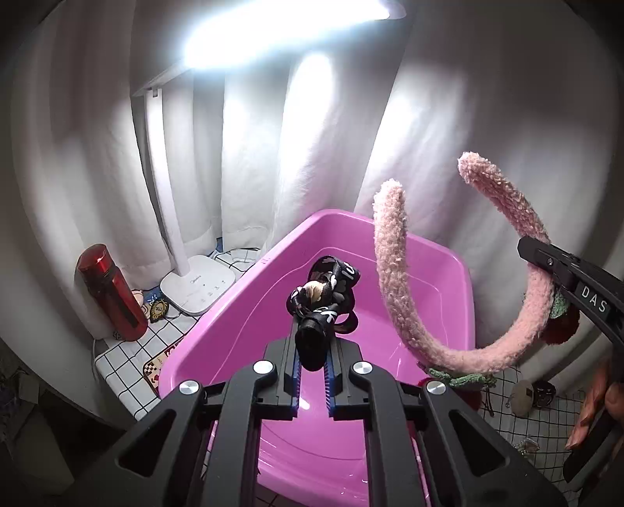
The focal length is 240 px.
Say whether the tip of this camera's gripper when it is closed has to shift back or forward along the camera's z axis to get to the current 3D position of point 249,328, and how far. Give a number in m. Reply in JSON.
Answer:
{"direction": "forward", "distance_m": 0.136}

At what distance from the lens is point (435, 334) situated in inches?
11.73

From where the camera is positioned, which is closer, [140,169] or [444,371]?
[444,371]

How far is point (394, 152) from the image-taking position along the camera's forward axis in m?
0.288

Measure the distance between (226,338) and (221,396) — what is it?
0.173 m

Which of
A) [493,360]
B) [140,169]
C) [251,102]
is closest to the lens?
[493,360]

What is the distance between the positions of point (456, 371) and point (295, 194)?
28.6 centimetres

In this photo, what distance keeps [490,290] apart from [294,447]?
1.380 ft

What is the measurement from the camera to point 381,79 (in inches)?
9.58

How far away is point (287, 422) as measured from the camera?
28.5 centimetres

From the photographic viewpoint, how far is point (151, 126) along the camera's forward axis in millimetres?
259

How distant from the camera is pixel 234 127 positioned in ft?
1.157

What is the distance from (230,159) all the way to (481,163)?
39.4cm

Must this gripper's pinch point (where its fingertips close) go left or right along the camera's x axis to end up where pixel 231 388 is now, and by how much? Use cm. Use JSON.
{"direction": "left", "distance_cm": 2.5}

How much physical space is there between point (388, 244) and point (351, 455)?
305 millimetres

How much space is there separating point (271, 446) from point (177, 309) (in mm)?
305

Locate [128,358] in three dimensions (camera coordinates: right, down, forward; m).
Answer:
(-0.330, 0.174, 0.308)

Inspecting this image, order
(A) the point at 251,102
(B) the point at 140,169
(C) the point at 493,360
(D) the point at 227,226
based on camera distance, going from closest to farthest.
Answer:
1. (C) the point at 493,360
2. (B) the point at 140,169
3. (A) the point at 251,102
4. (D) the point at 227,226

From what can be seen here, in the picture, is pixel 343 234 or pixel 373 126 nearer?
pixel 373 126

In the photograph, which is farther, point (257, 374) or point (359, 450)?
point (359, 450)

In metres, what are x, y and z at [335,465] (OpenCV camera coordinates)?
(0.030, 0.281, 0.238)

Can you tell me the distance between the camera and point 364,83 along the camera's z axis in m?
0.249

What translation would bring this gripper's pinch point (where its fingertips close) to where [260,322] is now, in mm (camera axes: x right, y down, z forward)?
(-65, 43, 159)

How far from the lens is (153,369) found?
1.012ft

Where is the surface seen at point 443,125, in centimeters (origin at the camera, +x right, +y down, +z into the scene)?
(16.4, -17.1, 23.5)

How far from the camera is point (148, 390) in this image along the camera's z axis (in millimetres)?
275

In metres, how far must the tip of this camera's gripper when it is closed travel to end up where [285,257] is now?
0.177
